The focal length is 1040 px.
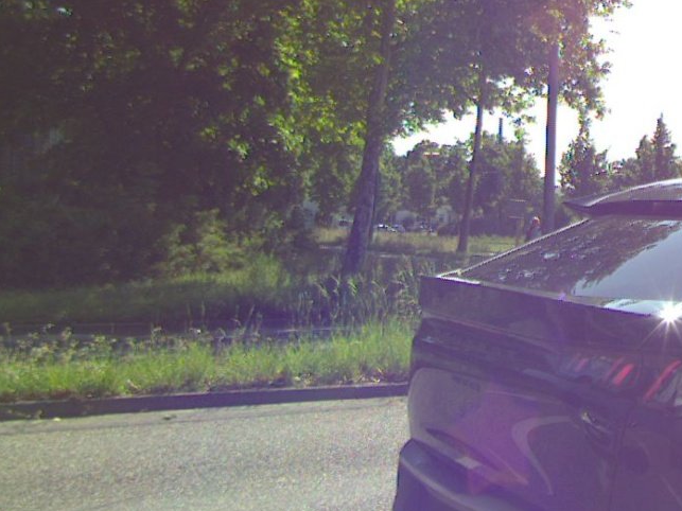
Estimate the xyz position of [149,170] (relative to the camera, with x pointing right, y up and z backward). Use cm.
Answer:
(-459, 210, -2790)

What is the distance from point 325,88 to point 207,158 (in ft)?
64.4

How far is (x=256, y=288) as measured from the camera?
666 inches

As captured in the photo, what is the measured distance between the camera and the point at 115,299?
1671cm

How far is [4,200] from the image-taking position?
2467 cm

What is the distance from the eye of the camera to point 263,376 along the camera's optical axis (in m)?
8.42

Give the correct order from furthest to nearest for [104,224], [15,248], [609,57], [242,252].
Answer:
[609,57]
[242,252]
[104,224]
[15,248]

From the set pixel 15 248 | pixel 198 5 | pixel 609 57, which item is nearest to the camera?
pixel 15 248

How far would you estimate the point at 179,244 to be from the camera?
24059mm

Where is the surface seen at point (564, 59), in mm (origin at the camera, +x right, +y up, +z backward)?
(8146, 6918, -37412)

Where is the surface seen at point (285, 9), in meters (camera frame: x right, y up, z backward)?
(-1.28, 5.89, -26.63)

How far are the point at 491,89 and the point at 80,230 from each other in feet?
73.2

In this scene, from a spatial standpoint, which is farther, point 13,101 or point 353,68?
point 353,68

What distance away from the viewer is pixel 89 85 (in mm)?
26477

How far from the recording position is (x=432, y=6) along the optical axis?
20839 millimetres

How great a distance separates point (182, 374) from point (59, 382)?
2.74 feet

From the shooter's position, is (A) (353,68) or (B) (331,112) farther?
(B) (331,112)

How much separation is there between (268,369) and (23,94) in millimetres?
25331

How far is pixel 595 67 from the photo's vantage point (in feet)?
123

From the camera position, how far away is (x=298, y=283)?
18.0 m

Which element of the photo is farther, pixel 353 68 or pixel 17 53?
pixel 353 68

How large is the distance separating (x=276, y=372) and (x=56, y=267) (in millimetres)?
13961

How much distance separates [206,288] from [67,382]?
28.9 feet
